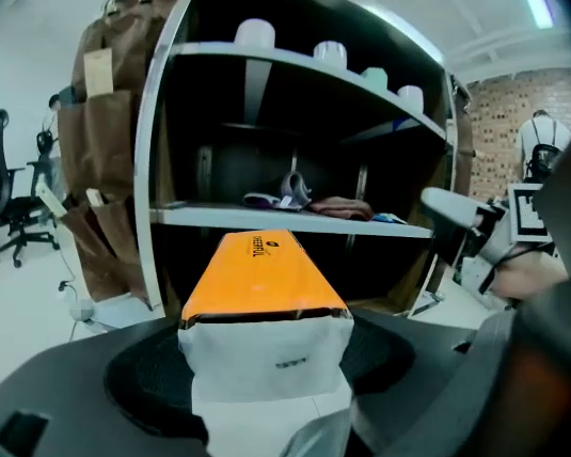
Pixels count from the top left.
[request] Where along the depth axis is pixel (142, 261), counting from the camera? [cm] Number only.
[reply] 20.7
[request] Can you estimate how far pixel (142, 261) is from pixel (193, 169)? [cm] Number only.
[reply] 47.2
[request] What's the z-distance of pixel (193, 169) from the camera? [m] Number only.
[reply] 0.556
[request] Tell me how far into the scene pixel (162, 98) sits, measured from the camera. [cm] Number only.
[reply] 17.5
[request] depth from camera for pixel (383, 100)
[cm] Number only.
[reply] 28.2
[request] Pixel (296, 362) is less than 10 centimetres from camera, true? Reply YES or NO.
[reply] YES.
